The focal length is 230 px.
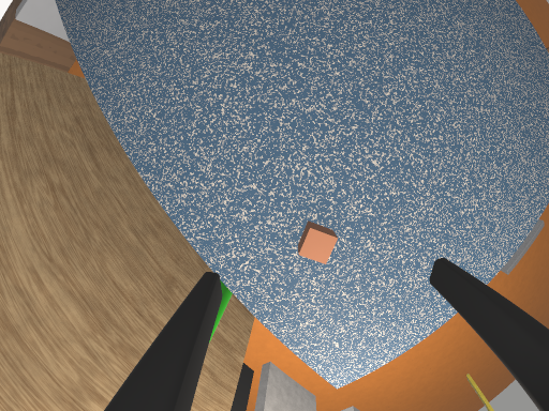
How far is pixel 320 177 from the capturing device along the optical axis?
30.7 cm

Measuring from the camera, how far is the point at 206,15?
0.275 metres

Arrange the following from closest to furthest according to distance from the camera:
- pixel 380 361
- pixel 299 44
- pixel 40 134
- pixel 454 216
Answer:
pixel 299 44, pixel 454 216, pixel 380 361, pixel 40 134

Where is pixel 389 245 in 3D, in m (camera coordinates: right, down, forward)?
(0.173, 0.060, 0.315)

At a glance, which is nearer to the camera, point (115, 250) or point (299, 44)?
point (299, 44)

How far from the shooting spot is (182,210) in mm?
330

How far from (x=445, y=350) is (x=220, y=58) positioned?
2334 mm

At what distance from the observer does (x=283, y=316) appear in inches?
13.68

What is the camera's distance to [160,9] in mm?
274

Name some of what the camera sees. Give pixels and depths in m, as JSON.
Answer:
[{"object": "cube", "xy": [316, 242], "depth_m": 0.283}]

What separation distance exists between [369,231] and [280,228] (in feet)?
0.424

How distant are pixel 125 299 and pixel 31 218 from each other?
0.334 metres

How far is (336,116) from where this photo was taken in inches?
11.47

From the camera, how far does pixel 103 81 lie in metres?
0.304

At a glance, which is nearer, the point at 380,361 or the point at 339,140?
the point at 339,140

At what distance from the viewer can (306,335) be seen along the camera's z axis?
1.154ft

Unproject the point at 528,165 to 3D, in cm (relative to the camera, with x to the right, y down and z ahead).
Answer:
(52.4, -8.3, 26.4)

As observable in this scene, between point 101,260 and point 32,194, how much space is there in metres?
0.277
